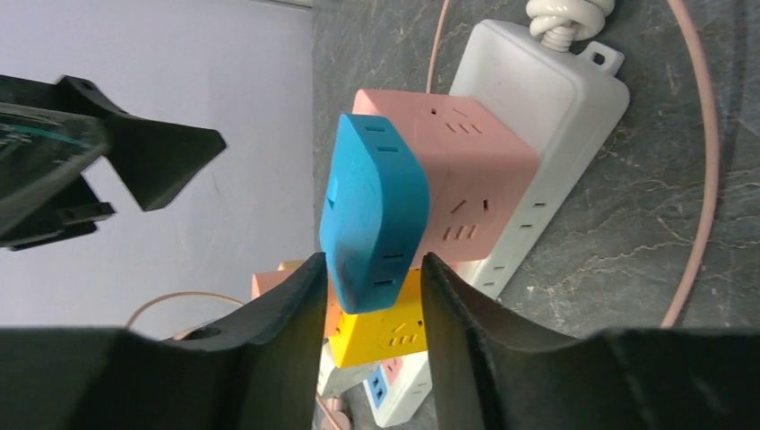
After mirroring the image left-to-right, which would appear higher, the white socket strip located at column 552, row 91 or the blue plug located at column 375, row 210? the white socket strip
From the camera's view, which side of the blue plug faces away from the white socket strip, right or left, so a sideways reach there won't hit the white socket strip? left
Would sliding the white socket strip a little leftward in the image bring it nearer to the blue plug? yes
